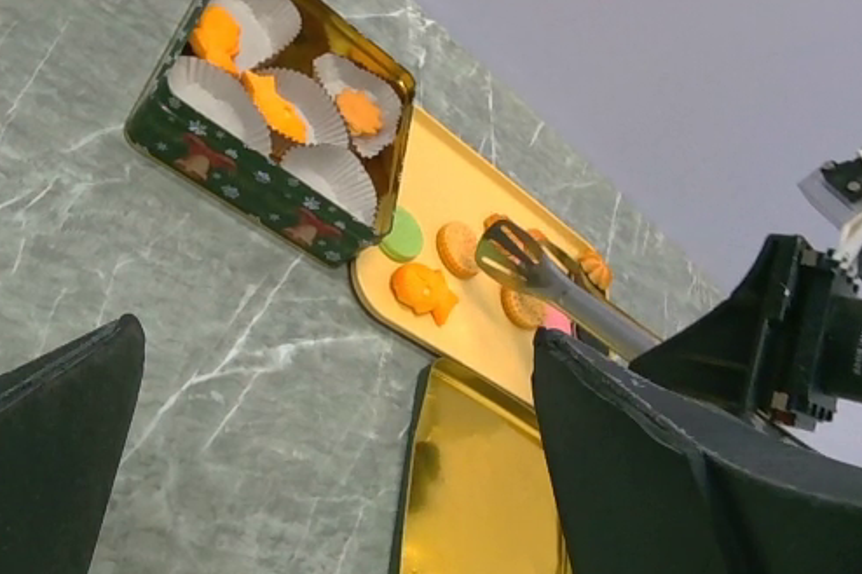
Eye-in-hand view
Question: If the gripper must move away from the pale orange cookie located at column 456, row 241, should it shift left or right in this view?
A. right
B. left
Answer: B. left

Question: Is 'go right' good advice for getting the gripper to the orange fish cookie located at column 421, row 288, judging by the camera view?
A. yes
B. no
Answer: A. yes

